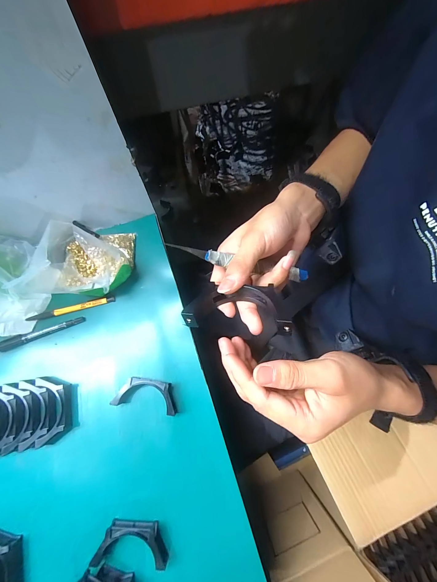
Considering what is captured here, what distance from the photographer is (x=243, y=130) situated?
1128mm

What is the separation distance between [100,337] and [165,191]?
815 millimetres

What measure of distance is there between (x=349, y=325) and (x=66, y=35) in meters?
0.456

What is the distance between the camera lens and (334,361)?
18.5cm

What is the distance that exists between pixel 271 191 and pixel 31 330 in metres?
1.009

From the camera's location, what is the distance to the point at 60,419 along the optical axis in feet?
1.130

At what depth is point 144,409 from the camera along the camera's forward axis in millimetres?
361

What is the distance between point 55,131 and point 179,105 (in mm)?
204

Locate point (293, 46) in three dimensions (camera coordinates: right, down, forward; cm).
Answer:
(11.3, -36.6, 36.4)

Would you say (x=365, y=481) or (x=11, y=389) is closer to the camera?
(x=11, y=389)

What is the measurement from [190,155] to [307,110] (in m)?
0.570

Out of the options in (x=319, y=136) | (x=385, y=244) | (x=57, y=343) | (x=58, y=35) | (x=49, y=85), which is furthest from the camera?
(x=319, y=136)

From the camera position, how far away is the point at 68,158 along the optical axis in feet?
0.979

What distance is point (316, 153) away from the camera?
3.691 ft

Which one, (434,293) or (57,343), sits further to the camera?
(57,343)

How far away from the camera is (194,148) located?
1.074m

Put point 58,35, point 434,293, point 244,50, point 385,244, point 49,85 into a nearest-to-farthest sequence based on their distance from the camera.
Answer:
point 58,35, point 49,85, point 434,293, point 385,244, point 244,50

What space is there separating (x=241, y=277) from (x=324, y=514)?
50.8 cm

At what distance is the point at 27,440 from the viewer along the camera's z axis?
335 mm

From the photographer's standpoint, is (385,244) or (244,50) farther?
(244,50)

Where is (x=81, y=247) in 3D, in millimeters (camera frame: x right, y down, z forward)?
(-229, -73, 408)

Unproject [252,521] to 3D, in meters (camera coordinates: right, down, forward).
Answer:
(0.065, 0.437, 0.463)

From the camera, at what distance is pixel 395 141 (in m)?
0.244
